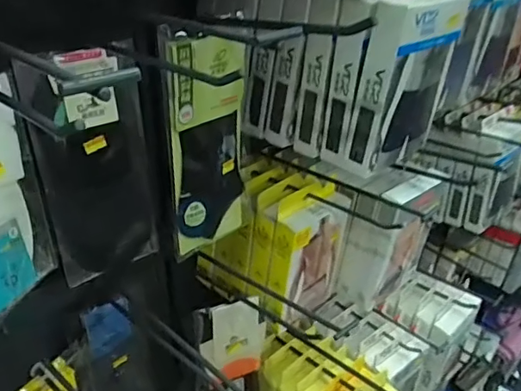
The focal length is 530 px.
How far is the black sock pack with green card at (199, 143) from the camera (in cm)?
56.7
